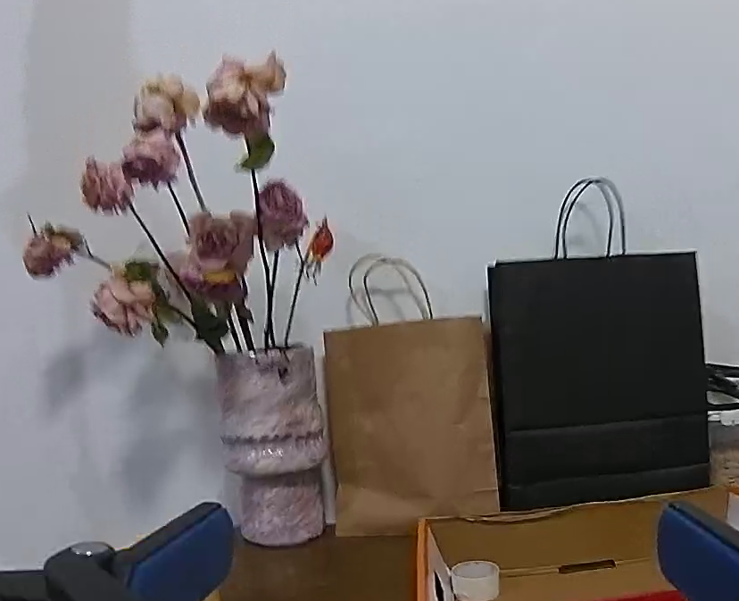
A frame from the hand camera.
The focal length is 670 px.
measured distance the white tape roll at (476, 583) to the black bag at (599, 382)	11.7in
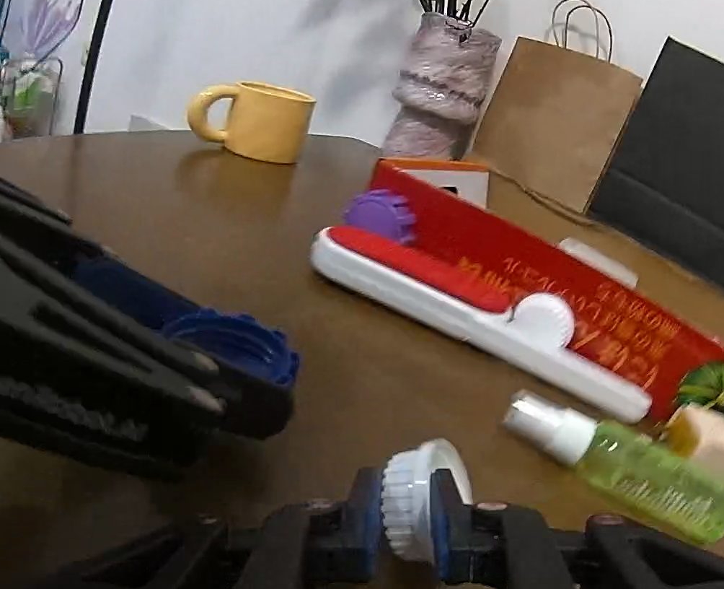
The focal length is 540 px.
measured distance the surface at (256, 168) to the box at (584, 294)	14.3in
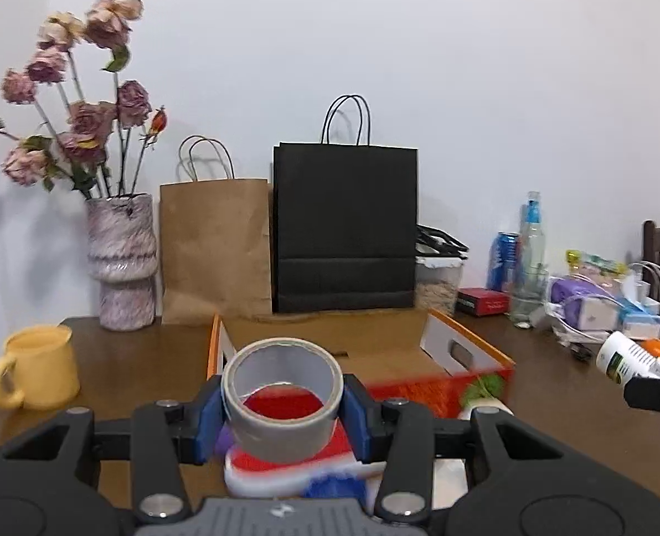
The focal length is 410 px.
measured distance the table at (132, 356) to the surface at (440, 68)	32.6in
